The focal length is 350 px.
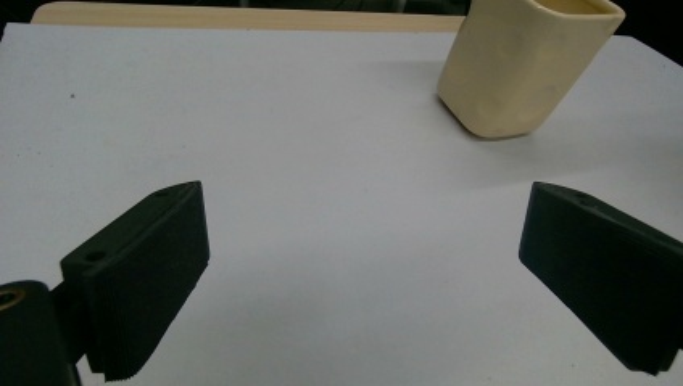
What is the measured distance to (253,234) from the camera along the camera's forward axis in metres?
0.211

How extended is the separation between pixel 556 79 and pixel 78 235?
1.130ft

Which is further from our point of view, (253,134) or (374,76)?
(374,76)

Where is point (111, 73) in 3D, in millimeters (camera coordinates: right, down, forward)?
(-191, -100, 287)

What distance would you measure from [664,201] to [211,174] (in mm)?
369

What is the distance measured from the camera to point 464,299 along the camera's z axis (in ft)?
0.676

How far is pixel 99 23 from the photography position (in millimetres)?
357

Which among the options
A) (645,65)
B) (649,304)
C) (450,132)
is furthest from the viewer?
(645,65)

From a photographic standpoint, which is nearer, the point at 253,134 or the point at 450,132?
the point at 253,134

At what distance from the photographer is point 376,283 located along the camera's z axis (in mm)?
204

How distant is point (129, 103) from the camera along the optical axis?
267 millimetres

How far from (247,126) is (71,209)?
0.125 meters

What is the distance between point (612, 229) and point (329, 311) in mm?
143

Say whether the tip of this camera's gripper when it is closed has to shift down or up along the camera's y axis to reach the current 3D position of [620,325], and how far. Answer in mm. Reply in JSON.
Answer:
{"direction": "down", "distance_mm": 21}

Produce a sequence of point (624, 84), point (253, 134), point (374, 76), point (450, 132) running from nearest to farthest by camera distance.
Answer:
point (253, 134), point (450, 132), point (374, 76), point (624, 84)

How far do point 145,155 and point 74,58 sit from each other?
0.450 feet

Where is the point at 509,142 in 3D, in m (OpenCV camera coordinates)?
(0.152, -0.046, 0.316)

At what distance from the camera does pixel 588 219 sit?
7.9 cm

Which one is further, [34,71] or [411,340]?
[34,71]

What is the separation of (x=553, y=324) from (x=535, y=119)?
183mm

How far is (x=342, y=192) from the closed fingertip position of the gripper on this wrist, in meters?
0.132

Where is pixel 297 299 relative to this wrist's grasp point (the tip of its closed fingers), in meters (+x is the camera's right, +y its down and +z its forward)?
(-0.034, 0.050, 0.076)

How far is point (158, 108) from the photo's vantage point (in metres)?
0.268

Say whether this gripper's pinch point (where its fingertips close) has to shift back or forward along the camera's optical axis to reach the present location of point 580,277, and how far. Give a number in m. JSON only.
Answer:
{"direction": "back", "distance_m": 0.031}

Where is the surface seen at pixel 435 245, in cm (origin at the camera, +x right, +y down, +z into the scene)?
(6.1, 3.4, 22.8)

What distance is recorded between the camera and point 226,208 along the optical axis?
0.220 m

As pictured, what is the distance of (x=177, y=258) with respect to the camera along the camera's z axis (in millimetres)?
79
